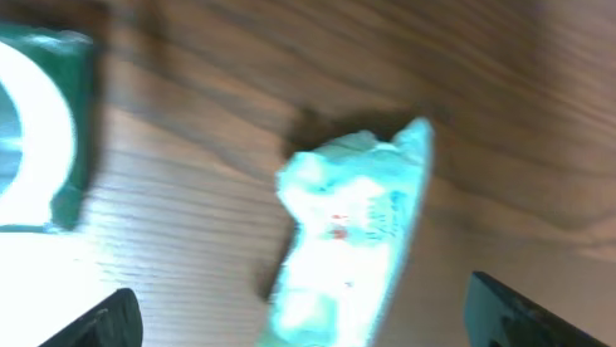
How far from the surface at x=571, y=272 is the surface at x=482, y=214, in cm? Leave out the unit.
Answer:
11.0
Ranking the surface at x=360, y=224 and the surface at x=482, y=214 by distance from the camera, which comes out farther?
Answer:
surface at x=482, y=214
Going by depth from the camera, is the surface at x=268, y=156 the nearer one relative to the surface at x=570, y=92?
Answer:
Yes.
Check if the surface at x=316, y=10 is closer to camera than the surface at x=571, y=272.
Answer:
Yes.
Tell me how far into the scene the surface at x=332, y=346 sits, measured from the camera. Measure in cm. Leave out the unit.
Answer:
17.4
Report the point-to-point distance between the surface at x=360, y=224 and the surface at x=316, y=10. Measure in cm. Leave out the unit.
Answer:
8.7
